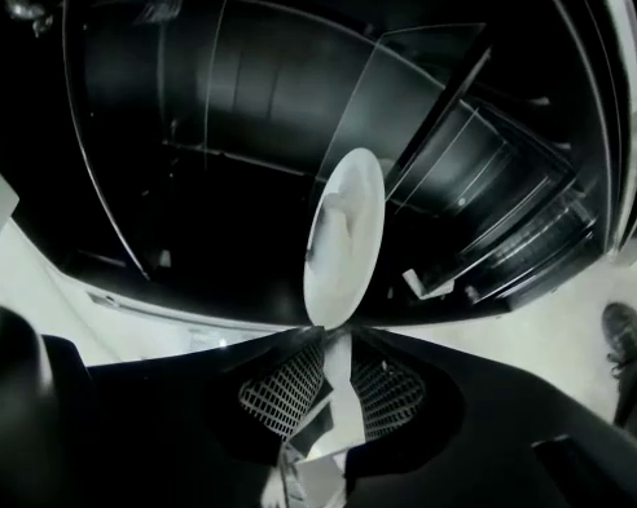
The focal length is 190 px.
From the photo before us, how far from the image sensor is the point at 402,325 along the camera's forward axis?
0.293 m

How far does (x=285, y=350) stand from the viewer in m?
0.081

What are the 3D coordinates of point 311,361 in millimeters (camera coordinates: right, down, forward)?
(-4, 55, 95)

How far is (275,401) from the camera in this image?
0.238 ft

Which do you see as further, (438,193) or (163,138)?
(438,193)

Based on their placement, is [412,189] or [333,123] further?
[412,189]

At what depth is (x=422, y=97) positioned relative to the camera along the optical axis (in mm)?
243

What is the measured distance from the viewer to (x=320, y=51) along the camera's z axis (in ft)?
0.642

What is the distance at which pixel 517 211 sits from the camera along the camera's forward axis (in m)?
0.302

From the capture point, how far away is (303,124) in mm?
294

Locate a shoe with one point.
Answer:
(627,330)

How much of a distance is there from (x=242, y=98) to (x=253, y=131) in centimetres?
5.9

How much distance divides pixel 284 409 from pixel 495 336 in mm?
795

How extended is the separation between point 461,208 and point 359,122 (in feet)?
1.259

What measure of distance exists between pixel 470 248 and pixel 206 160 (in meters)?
0.621

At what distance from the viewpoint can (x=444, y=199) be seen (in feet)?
1.416

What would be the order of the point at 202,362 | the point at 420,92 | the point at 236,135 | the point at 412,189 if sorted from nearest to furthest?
the point at 202,362 → the point at 420,92 → the point at 236,135 → the point at 412,189

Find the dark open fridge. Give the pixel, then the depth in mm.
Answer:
(237, 98), 250 mm

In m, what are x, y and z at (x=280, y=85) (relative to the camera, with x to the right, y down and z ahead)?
(-0.065, -0.259, 0.239)

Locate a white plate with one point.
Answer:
(345,233)
